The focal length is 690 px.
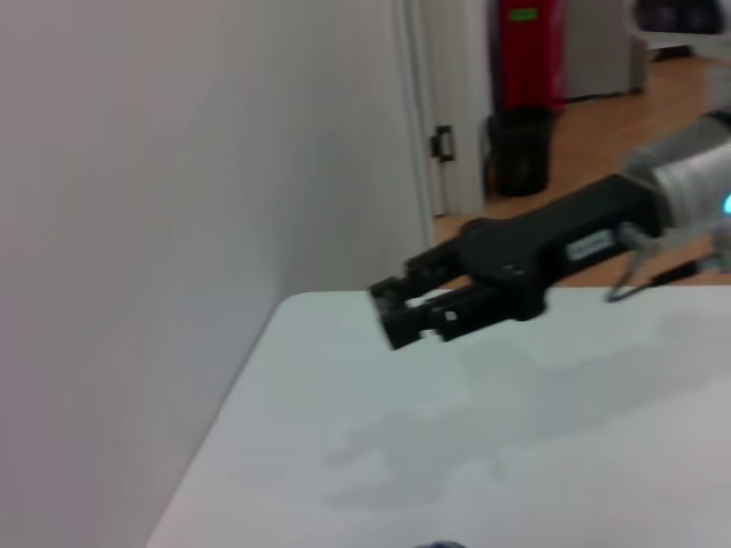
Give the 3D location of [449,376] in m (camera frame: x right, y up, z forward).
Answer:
(0.076, -0.082, 0.576)

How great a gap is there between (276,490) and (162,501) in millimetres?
85

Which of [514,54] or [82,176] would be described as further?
[514,54]

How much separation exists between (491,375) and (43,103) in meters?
0.378

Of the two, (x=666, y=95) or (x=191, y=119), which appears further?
(x=666, y=95)

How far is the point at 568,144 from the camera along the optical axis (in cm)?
247.4

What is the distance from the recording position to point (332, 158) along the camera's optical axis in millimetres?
885

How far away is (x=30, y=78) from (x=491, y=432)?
38.2cm

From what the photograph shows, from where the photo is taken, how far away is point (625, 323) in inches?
23.10

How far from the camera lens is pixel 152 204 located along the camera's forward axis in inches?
19.82

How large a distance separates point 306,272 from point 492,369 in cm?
29.3

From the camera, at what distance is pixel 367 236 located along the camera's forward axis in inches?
40.65

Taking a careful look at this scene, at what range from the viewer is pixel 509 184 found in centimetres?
224.3

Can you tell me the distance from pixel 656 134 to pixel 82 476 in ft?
7.773

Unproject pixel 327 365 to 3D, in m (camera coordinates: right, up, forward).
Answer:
(-0.027, -0.079, 0.620)

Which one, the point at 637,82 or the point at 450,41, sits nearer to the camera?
the point at 450,41

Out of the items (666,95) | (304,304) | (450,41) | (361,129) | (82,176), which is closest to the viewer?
(82,176)

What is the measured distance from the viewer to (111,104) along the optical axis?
1.509 ft

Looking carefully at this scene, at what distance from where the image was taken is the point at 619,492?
0.454 meters

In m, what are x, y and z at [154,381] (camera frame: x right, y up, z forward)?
(-0.147, -0.076, 0.507)

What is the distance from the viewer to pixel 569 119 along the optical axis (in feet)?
8.683

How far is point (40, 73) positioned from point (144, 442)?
25.4cm

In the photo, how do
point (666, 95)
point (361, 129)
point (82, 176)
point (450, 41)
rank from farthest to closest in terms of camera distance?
point (666, 95), point (450, 41), point (361, 129), point (82, 176)
